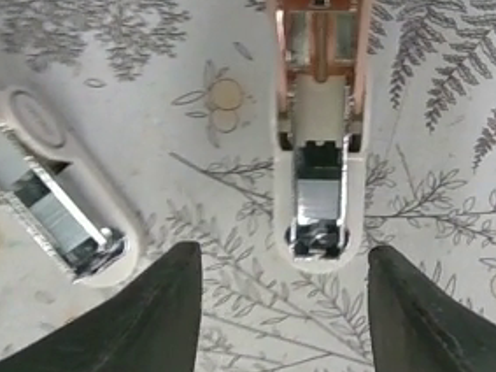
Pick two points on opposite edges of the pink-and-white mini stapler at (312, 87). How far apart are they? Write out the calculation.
Real size ≈ 2.4 cm
Opposite edges: (276, 86), (369, 89)
Size in the image = sqrt((369 - 276)^2 + (89 - 86)^2) = 93 px
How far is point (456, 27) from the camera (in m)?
0.200
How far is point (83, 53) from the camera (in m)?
0.209
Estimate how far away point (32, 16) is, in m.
0.208
